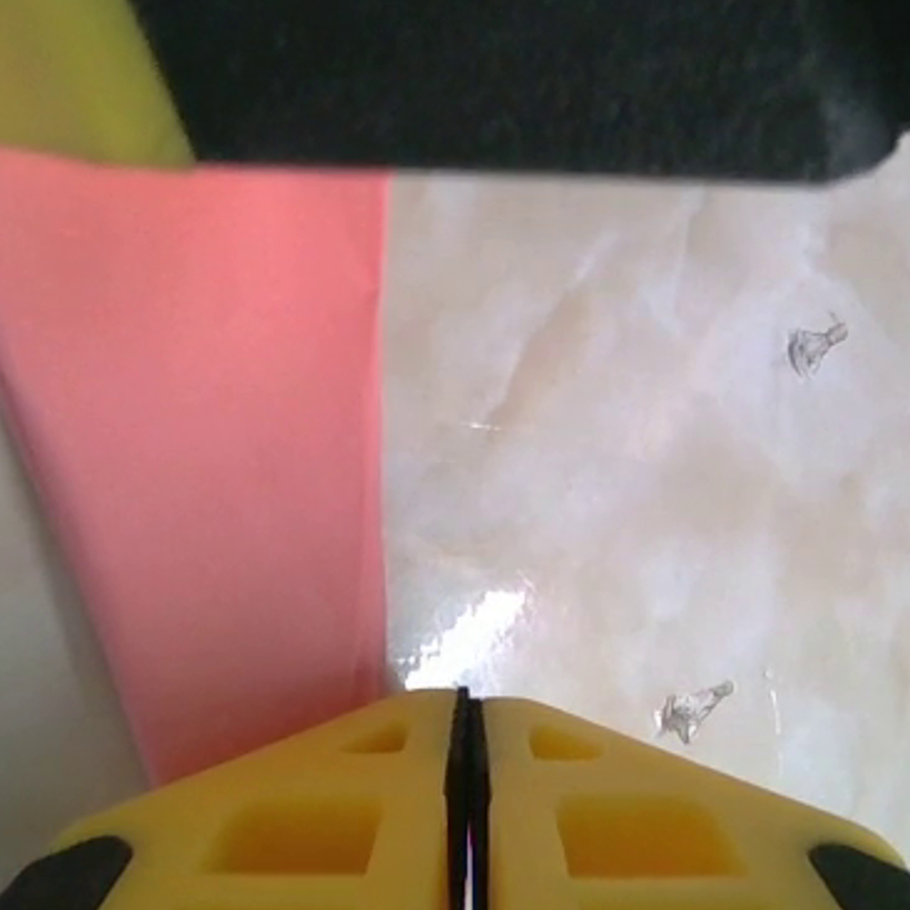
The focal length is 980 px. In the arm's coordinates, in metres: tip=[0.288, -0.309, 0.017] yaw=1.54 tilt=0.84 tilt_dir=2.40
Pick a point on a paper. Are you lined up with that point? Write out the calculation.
Paper: pixel (202, 428)
Spot straight below the gripper: (438, 733)
Error right in the image ≈ -0.026 m
Error up in the image ≈ 0.029 m
Image right, in the arm's axes = (cos(yaw), sin(yaw)) = (cos(1.54), sin(1.54)) = (0.031, 1.000)
Image up, in the arm's axes = (-sin(yaw), cos(yaw)) = (-1.000, 0.031)
Move = error right × image right + error up × image up = -0.026 × (0.031, 1.000) + 0.029 × (-1.000, 0.031) = (-0.030, -0.025) m
Goal = tip + move = (0.288, -0.309) + (-0.030, -0.025) = (0.258, -0.334) m
Length of the move = √((-0.030)² + (-0.025)²) = 0.039 m
Lined up (within 0.02 m)? 0.039 ≥ 0.02, so no
